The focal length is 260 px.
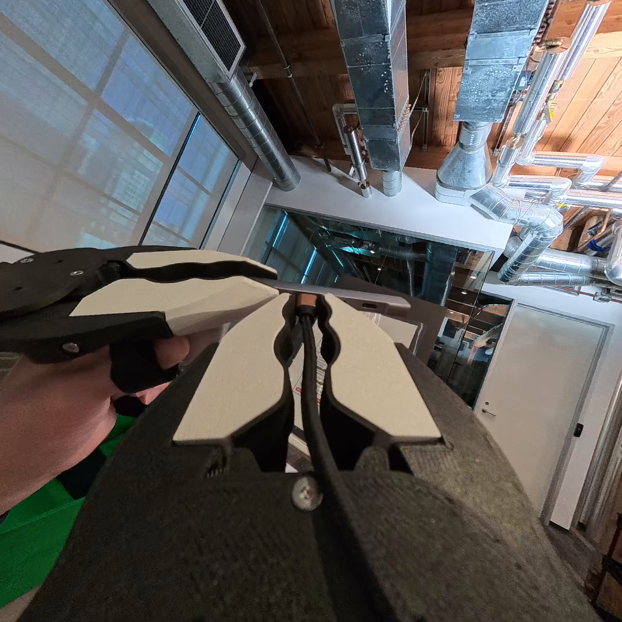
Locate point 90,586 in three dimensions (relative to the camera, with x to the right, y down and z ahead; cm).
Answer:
(-3.3, 4.2, 4.0)

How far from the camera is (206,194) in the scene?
3.307 meters

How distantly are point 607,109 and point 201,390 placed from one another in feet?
11.197

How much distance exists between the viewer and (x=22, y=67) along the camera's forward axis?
1786 mm

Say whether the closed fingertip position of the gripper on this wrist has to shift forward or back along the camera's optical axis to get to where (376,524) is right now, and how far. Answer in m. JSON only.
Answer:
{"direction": "back", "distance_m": 0.099}

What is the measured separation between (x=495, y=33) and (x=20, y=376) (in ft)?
7.273

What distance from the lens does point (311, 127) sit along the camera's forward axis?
8.772 ft

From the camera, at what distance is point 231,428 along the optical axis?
0.066 meters

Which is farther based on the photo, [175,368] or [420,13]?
[420,13]

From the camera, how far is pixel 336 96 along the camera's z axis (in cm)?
281.6

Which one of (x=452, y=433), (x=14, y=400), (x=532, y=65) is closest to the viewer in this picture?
(x=452, y=433)

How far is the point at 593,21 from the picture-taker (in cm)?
132.4

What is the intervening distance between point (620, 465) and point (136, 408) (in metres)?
5.124

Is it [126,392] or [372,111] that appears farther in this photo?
[372,111]

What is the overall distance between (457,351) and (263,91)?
4205 millimetres

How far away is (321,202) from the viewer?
3.321m

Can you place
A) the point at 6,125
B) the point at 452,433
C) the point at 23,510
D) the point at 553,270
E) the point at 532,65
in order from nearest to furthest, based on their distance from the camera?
1. the point at 452,433
2. the point at 23,510
3. the point at 532,65
4. the point at 6,125
5. the point at 553,270

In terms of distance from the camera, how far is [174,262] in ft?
0.514

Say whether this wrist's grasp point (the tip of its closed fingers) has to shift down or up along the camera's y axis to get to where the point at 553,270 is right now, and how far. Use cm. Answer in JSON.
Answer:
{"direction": "up", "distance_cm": 45.2}

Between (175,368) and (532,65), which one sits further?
(532,65)

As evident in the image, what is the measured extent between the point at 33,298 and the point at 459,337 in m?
4.443

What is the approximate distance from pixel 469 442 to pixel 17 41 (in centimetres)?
317.8

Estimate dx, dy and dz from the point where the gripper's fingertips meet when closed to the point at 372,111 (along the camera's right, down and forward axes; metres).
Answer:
(0.468, -1.518, 1.847)

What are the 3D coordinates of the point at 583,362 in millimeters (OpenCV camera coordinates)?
(3272, 625, 3135)

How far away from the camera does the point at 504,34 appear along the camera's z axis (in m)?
1.351

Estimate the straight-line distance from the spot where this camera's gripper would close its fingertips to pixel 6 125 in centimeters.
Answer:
297.4

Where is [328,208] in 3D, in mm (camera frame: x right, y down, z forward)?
(213, -1280, 3269)
